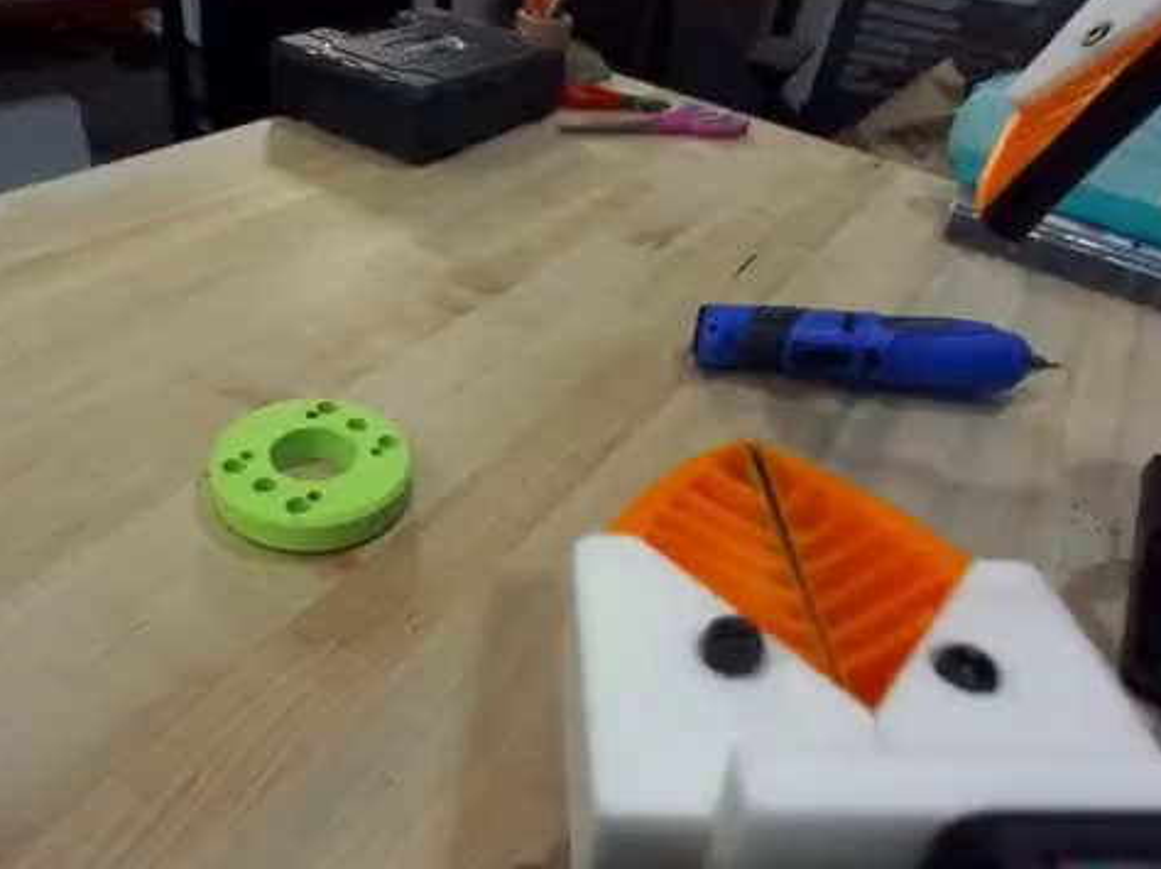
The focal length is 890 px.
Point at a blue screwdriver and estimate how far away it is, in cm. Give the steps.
Location: (865, 351)
Endpoints: (872, 387), (879, 314)
Apparent size = √((879 - 872)² + (387 - 314)²) = 73 px
Physical size ≈ 4.4 cm
Distance from the camera = focal length · physical size / apparent size = 890 · 4.4 / 73 = 53.6 cm
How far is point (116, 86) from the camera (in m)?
3.264
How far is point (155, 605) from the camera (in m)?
0.348
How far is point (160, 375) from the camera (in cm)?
46.4
